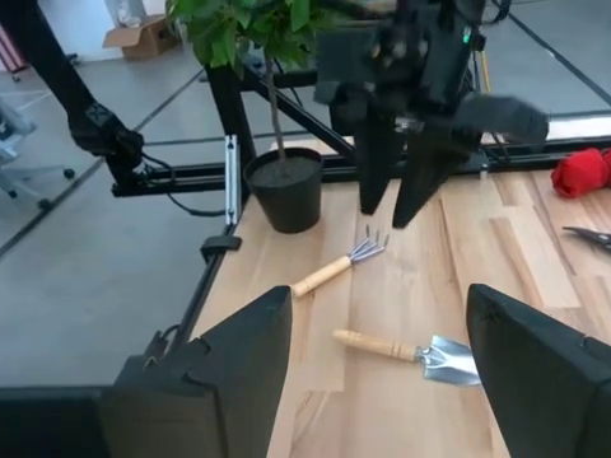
Q: The trowel seen at (416,354) vs the small rake seen at (340,265): is the first one nearer the camera?
(a) Yes (b) No
A: (a)
Q: Does the point at (149,281) sit beyond the 100 cm mark from the camera?
(a) Yes (b) No
A: (a)
Q: What's the distance from my viewpoint to the point at (392,251)?
(a) 57.9 cm (b) 86.1 cm (c) 38.9 cm
A: (a)
Q: In this picture, how far from the camera is the point at (308,286)?
(a) 18.4 cm (b) 31.4 cm (c) 53.5 cm
A: (c)
